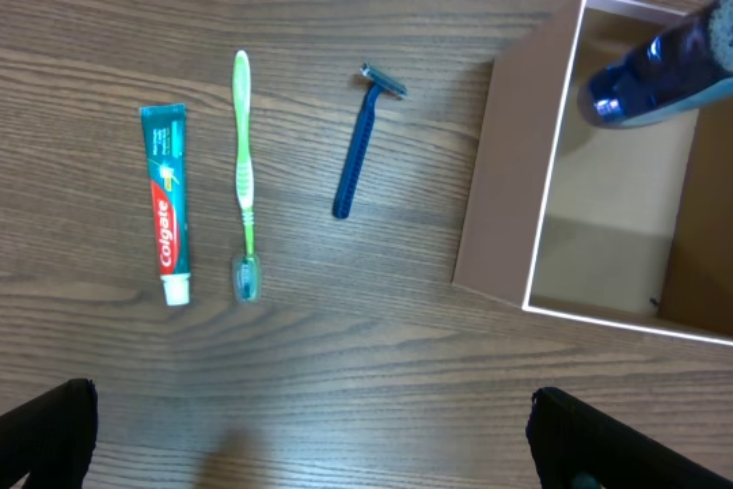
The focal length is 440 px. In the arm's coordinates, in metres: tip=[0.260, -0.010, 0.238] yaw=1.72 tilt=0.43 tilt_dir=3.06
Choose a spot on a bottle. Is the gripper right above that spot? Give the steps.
Bottle: pixel (684, 69)
Spot straight below the gripper: (282, 277)
Error right in the picture ≈ 0.212 m
Error up in the picture ≈ 0.125 m
Picture right, in the arm's axes = (cos(yaw), sin(yaw)) = (cos(1.72), sin(1.72)) = (-0.149, 0.989)
Picture up, in the arm's axes = (-sin(yaw), cos(yaw)) = (-0.989, -0.149)
Move = error right × picture right + error up × picture up = 0.212 × (-0.149, 0.989) + 0.125 × (-0.989, -0.149) = (-0.155, 0.191) m
Goal = tip + move = (0.260, -0.010) + (-0.155, 0.191) = (0.105, 0.181) m
Distance to move = √((-0.155)² + 0.191²) = 0.246 m
Lined up (within 0.02 m)? 0.246 ≥ 0.02, so no
